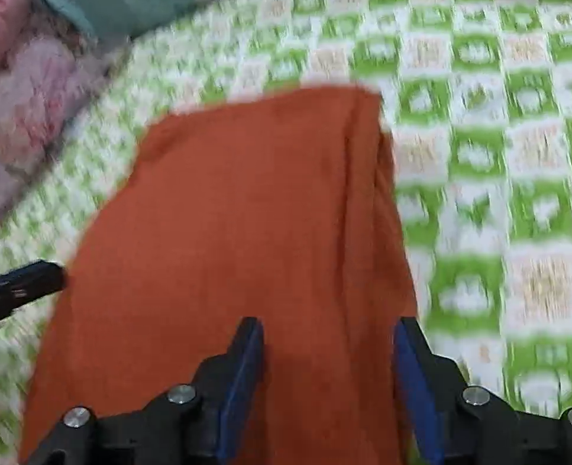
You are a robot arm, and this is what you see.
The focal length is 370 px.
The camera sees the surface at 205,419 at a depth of 7 centimeters.
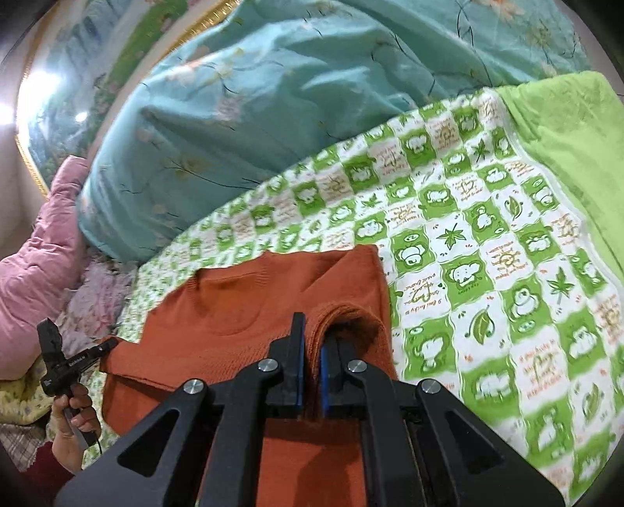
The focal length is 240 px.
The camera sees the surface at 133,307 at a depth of 50 centimeters.
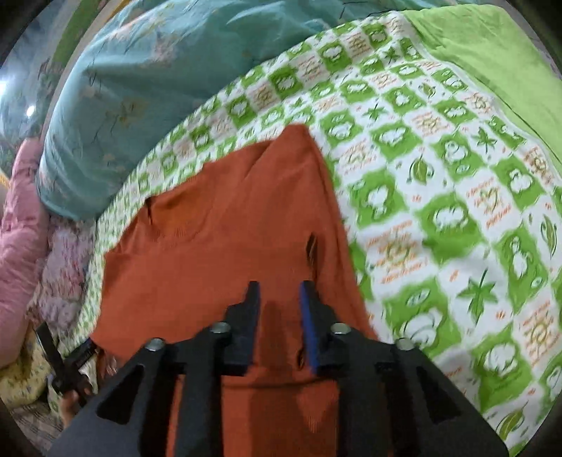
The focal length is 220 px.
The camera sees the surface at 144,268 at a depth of 28 centimeters.
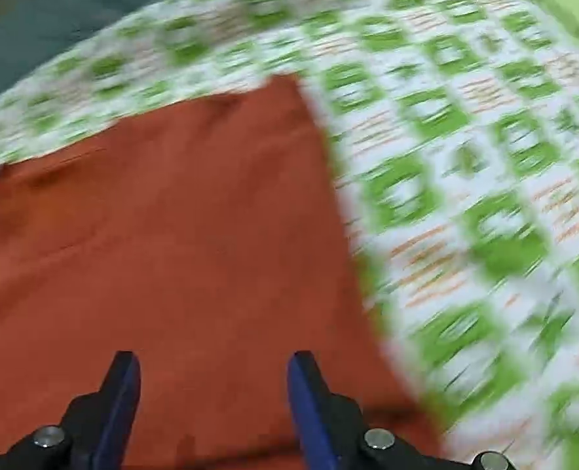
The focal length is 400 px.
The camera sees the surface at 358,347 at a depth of 14 centimeters.
